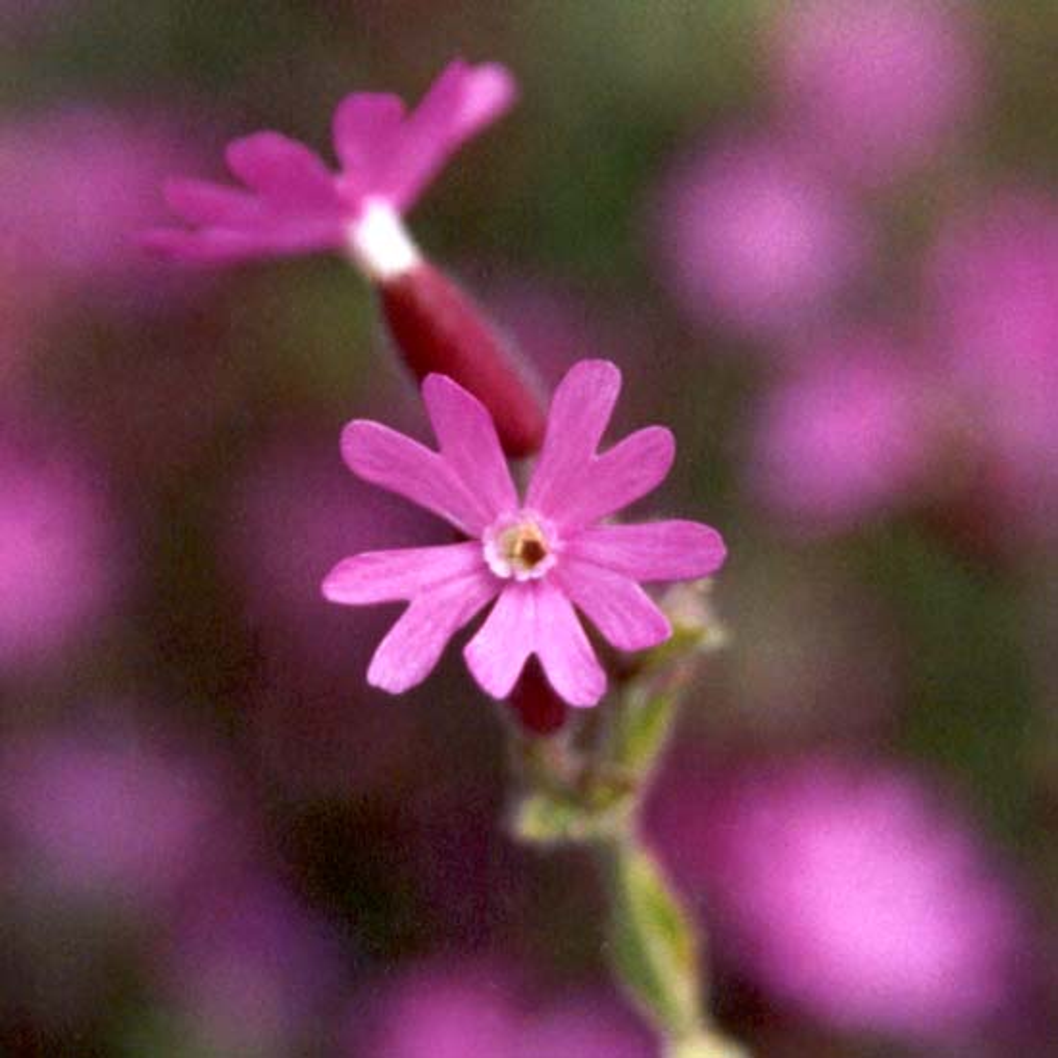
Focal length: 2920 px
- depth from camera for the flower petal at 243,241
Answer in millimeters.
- Maybe 154 mm.
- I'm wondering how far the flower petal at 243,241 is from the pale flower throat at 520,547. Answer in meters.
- Looks like 0.024 m.
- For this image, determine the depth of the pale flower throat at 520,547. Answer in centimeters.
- It's 14.4 cm away.
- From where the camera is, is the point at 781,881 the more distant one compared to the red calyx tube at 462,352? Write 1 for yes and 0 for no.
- 1
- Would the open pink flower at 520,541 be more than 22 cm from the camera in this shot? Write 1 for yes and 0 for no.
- 0
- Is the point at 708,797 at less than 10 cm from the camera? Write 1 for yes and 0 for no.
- 0
